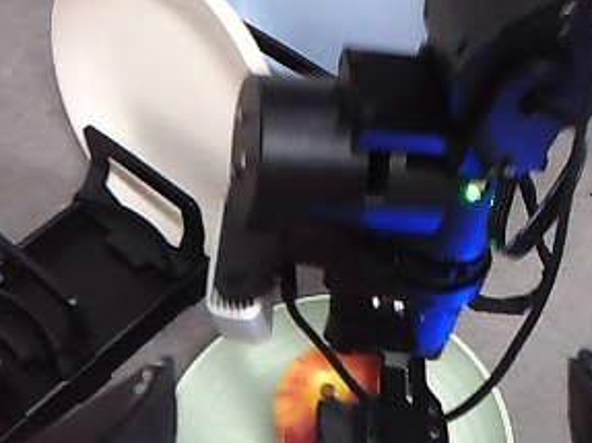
Quick one: the spot at pixel column 238, row 60 nearer the lens than the spot at pixel column 298, row 252? Return a boolean.
false

I'd like to know the distance between the white plate seen at column 143, row 62 and the spot at pixel column 238, row 60. Give it in cm.
Just about 11.0 cm.

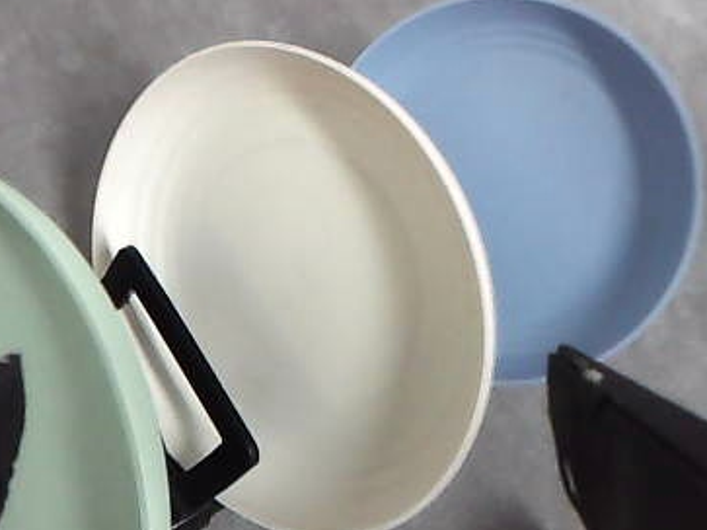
Quick one: the spot at pixel column 665, row 525 nearer the lens than the blue plate seen at column 554, row 178? Return a boolean.
true

I'd like to know the distance between the blue plate seen at column 554, row 178 and the spot at pixel column 411, row 460. Give it in cm.
Just about 18.8 cm.

